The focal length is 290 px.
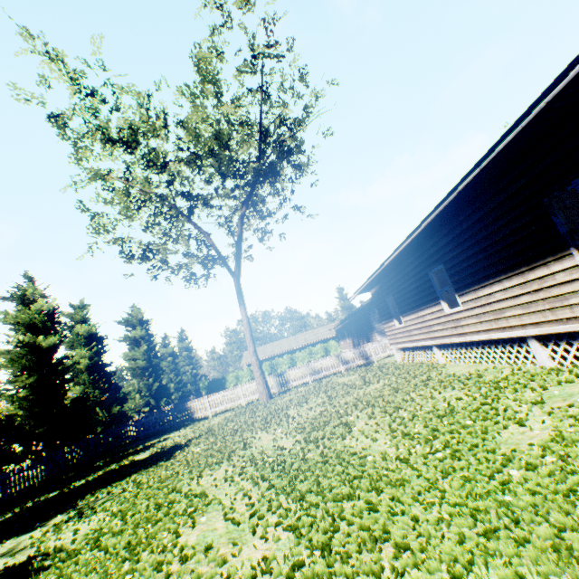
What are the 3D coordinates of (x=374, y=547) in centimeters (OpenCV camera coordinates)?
(87, 266, 298)

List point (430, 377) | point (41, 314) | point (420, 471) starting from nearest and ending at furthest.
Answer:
point (420, 471)
point (430, 377)
point (41, 314)

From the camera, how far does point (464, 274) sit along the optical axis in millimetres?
8641

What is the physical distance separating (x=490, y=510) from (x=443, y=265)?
7.77m

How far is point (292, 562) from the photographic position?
3.21 m

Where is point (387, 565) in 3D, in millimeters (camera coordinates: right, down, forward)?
(934, 2629, 2754)

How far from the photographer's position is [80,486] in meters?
10.4

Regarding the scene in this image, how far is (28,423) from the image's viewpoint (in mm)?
17250

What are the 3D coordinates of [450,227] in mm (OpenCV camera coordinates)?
(4794, -1840, 8594)

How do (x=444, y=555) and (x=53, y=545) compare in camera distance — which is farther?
(x=53, y=545)

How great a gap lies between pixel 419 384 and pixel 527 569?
24.1 ft

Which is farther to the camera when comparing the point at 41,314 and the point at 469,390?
the point at 41,314

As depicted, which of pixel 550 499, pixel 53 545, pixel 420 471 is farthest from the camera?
pixel 53 545

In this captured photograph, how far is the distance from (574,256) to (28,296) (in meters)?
26.2

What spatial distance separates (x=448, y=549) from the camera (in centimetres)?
266

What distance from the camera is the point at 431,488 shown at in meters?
3.68

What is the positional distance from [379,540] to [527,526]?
1.39 m

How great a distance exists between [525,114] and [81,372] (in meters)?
29.7

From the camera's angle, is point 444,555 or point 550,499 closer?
point 444,555

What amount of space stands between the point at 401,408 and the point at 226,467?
475 cm

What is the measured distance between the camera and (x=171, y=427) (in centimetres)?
2147

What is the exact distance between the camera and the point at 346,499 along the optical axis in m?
4.02

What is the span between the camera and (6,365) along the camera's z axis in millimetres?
16719
